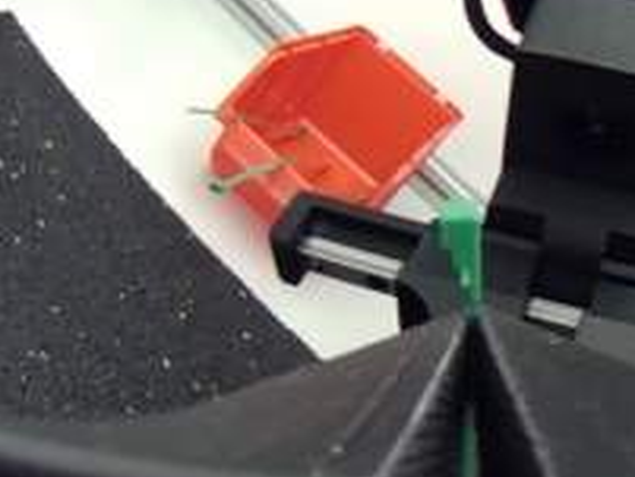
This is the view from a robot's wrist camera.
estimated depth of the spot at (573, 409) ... 0.056 meters.
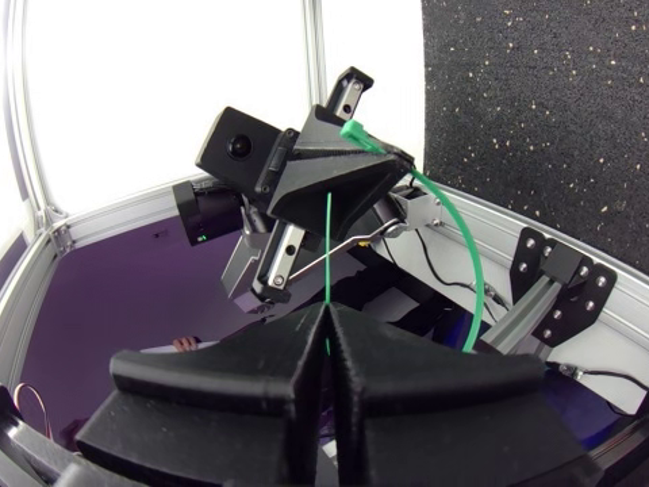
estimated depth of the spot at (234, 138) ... 0.185 meters.
